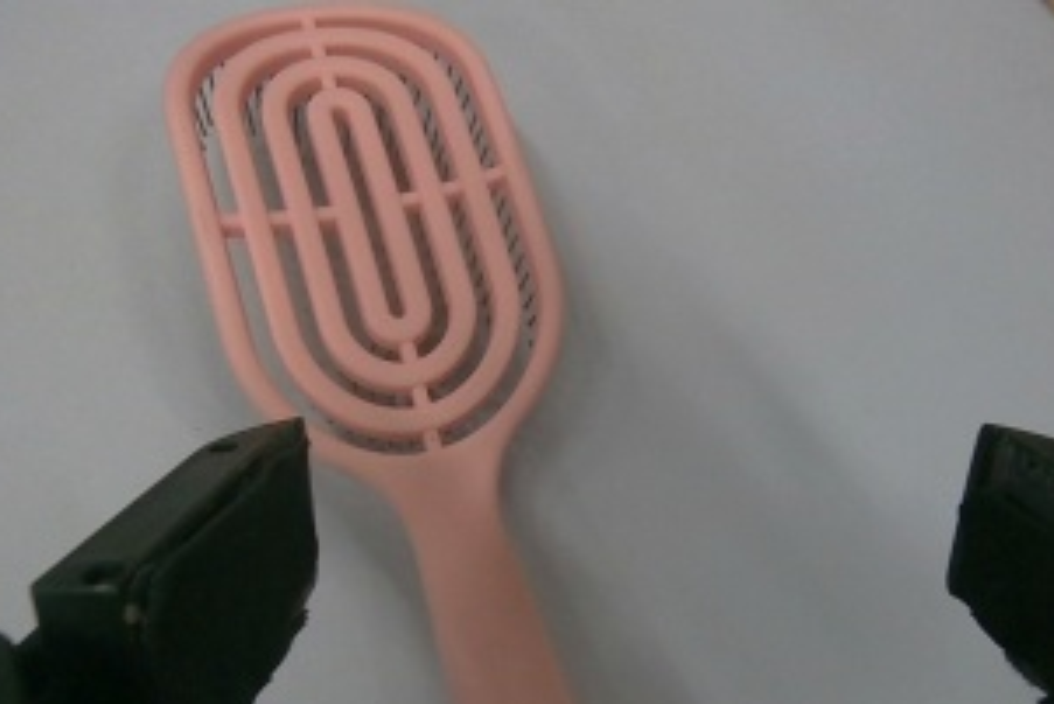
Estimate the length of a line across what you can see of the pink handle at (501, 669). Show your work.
Actual span ≈ 2.2 cm
Edge pixels: (450, 687), (553, 651)
Span in pixels = √((553 − 450)² + (687 − 651)²) = 109 px
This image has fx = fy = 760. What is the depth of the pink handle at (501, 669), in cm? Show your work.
Depth = focal length × actual span / span in pixels = 760 × 2.2 / 109 = 15.3 cm
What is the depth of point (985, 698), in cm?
20.5
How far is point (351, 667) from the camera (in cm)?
17.6
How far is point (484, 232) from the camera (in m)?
0.167
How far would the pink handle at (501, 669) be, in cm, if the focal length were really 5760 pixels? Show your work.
Depth = focal length × actual span / span in pixels = 5760 × 2.2 / 109 = 116.3 cm
